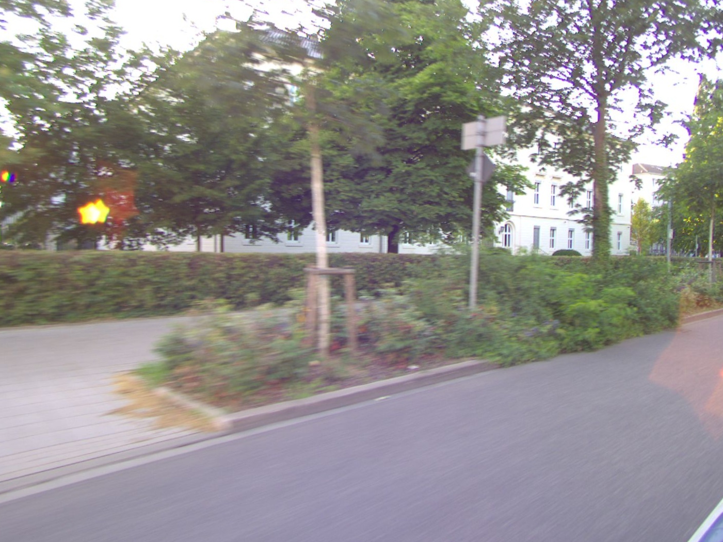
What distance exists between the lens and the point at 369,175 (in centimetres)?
1828

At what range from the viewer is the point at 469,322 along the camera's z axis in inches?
309

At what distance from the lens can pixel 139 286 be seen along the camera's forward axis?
10298 mm

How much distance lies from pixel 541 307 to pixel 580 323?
861mm

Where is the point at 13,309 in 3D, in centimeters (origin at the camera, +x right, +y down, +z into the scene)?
(-600, 63, 850)

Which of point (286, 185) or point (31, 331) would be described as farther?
point (286, 185)

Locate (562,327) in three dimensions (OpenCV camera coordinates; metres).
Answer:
(3.25, 0.87, 8.54)

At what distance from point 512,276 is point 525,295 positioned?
0.68 m

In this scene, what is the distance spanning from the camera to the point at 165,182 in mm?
14334

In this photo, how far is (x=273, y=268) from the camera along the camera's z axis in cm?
1212

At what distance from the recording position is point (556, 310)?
366 inches

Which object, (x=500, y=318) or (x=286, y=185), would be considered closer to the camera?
(x=500, y=318)

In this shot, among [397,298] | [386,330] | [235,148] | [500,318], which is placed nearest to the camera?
[386,330]

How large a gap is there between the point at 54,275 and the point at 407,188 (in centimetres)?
1115

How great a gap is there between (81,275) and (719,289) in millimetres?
16683

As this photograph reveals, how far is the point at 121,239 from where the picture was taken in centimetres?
1776

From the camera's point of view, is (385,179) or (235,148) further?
(385,179)

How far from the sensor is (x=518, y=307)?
8921mm

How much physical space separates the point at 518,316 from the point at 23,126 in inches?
675

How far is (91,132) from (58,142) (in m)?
3.24

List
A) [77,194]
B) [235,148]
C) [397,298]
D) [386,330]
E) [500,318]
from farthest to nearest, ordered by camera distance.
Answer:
[77,194] > [235,148] > [500,318] > [397,298] > [386,330]

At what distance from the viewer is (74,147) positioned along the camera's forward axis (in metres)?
18.3

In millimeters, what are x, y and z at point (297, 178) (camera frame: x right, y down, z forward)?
(-2260, -3153, 17887)
